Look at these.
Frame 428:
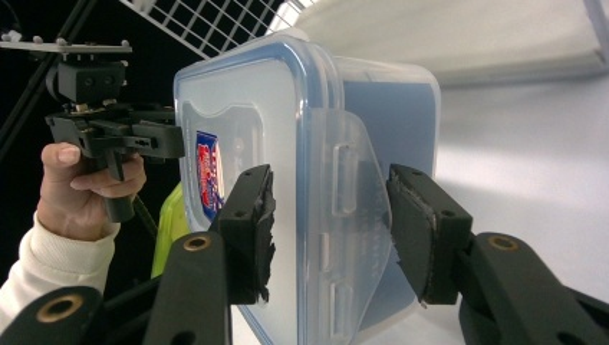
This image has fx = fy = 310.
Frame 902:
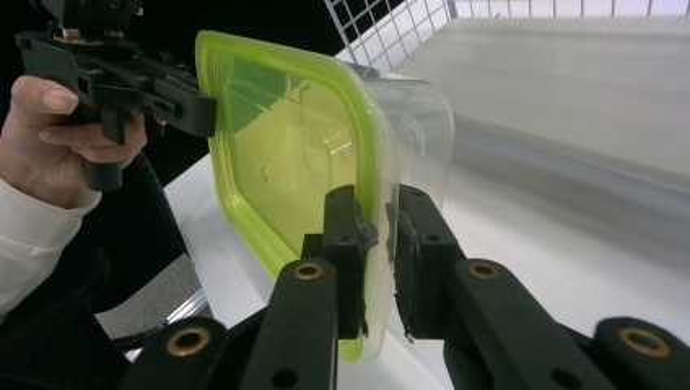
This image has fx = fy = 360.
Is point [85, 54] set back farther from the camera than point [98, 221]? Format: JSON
{"answer": false}
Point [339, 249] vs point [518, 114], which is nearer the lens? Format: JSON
{"answer": "point [339, 249]"}
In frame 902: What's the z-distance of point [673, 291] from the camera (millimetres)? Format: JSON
{"answer_mm": 174}
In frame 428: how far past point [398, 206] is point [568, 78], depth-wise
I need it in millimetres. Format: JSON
{"answer_mm": 69}
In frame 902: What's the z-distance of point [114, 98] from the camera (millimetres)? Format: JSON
{"answer_mm": 193}
